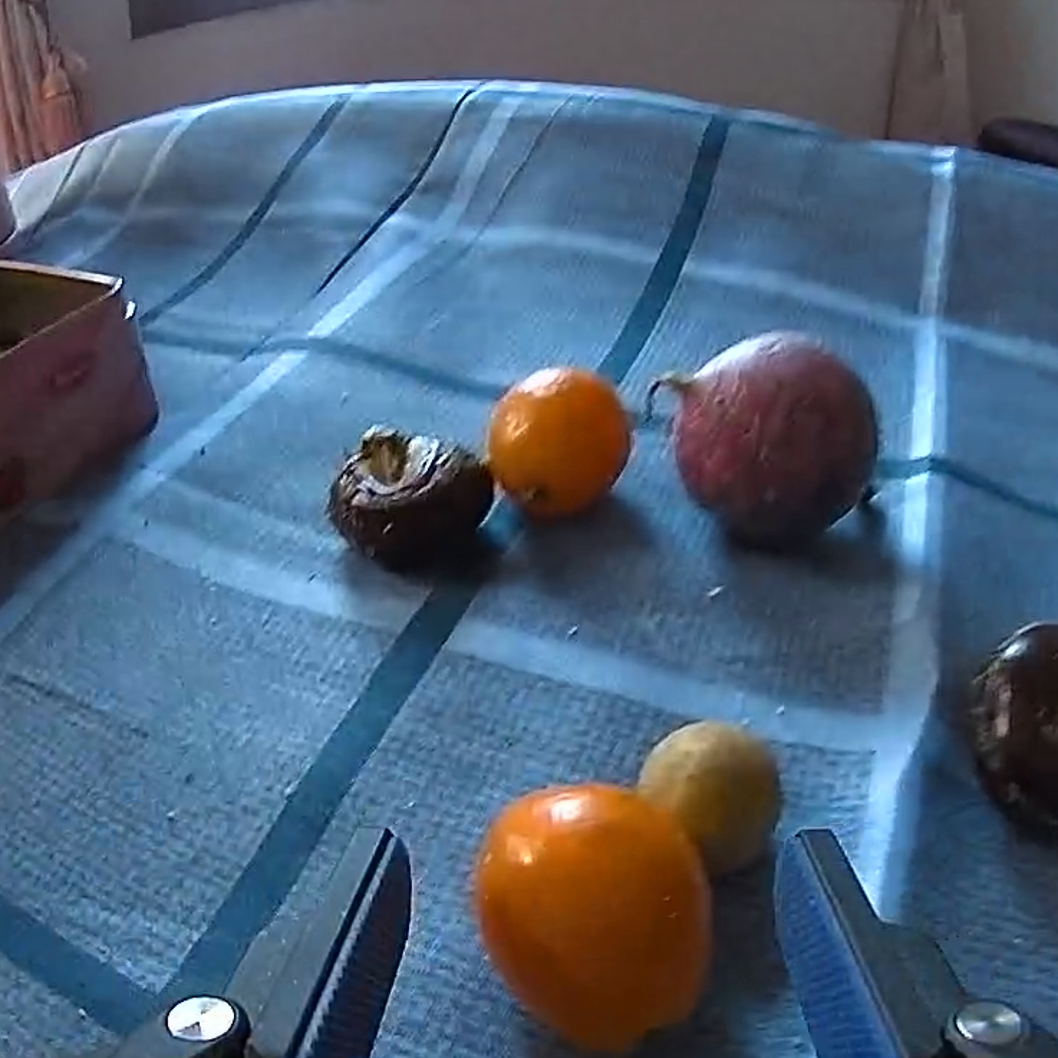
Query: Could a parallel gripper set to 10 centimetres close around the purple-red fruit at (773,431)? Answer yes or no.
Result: yes
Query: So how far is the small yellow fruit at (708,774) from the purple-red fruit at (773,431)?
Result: Around 8.4 centimetres, point to point.
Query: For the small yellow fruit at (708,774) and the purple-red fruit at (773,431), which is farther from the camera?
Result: I think the purple-red fruit.
